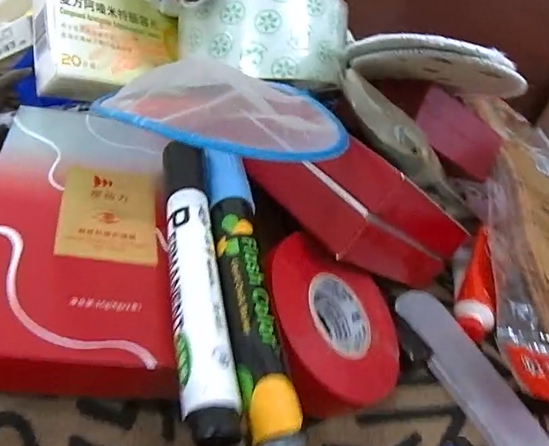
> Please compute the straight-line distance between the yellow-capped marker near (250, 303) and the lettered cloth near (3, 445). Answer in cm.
9.6 cm
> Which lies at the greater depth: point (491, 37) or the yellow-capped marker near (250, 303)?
Point (491, 37)
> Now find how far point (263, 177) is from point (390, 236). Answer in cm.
5.9 cm
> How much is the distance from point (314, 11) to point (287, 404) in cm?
18.3 cm
